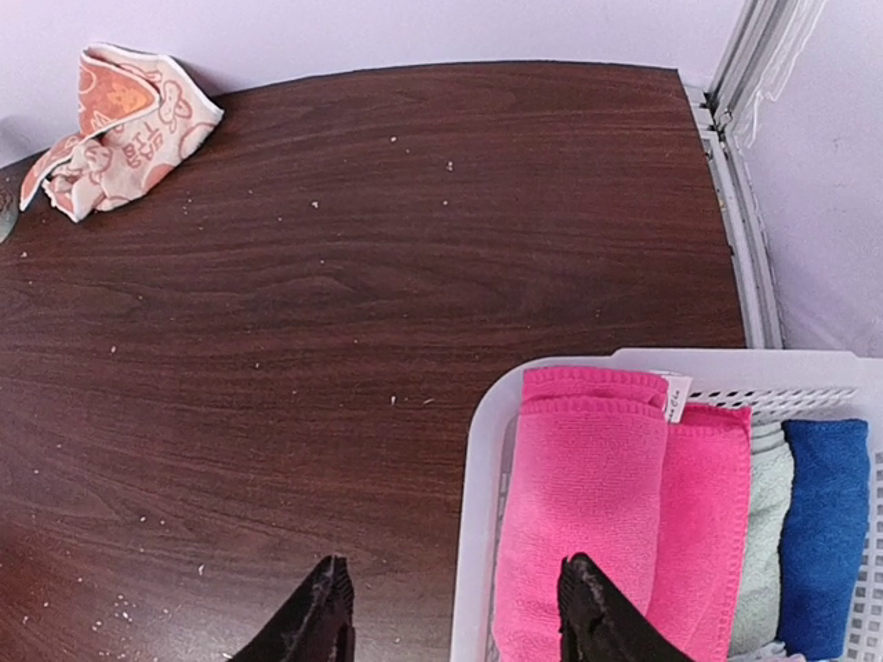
Question: Are the robot's fingers to the right of the basket at pixel 787,385?
Answer: no

Question: In the photo, is the hot pink towel at pixel 593,428 further right or further left than the basket at pixel 787,385?
Answer: left

Question: Relative to the hot pink towel at pixel 593,428, where is the small white label at pixel 679,382 along the camera's left/right, up/down and forward/back axes?
Answer: 5.0 cm right; 1.1 cm up; 3.1 cm forward

